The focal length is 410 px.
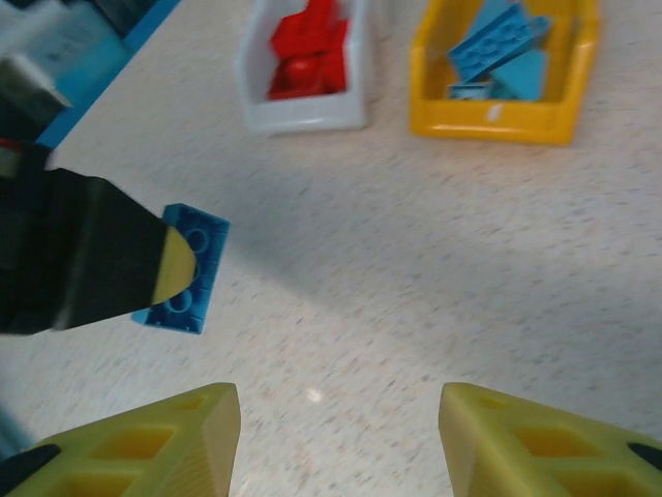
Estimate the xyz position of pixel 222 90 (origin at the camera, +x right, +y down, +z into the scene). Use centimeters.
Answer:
(-13.2, -19.5, 48.4)

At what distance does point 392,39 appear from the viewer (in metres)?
0.433

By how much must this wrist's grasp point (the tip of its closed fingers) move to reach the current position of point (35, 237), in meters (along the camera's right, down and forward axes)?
(-0.106, -0.040, 0.048)

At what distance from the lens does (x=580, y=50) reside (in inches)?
10.24

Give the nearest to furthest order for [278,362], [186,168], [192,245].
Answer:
1. [192,245]
2. [278,362]
3. [186,168]

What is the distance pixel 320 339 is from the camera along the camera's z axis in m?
0.305

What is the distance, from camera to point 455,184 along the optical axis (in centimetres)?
33.0

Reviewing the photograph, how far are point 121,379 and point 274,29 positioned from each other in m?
0.368

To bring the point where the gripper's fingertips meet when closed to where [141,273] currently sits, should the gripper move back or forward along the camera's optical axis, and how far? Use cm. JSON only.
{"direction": "forward", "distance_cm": 7.6}

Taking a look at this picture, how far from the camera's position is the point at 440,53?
1.149ft

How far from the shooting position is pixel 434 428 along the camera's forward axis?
0.255 m

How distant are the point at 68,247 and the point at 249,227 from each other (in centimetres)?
22.7

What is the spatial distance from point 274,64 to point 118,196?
31.1 centimetres

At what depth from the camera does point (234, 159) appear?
1.387 feet

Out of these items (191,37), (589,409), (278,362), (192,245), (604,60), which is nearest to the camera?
(192,245)

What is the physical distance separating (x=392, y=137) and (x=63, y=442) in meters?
0.351

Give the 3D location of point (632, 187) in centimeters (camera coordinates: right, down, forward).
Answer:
(21.3, -4.6, 28.5)

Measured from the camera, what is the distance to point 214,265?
222 millimetres

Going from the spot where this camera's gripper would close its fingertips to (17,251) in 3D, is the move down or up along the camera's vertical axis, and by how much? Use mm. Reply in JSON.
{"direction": "up", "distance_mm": 35}

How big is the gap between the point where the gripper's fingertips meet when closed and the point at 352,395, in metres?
0.198

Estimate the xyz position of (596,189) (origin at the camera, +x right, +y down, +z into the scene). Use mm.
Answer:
(192, -46, 292)

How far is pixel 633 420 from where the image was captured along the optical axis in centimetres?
22.6

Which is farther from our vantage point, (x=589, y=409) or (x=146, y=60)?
(x=146, y=60)

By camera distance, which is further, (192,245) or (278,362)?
(278,362)

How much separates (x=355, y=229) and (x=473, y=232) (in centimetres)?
9.4

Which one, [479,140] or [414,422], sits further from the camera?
[479,140]

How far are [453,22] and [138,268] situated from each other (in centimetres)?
34.7
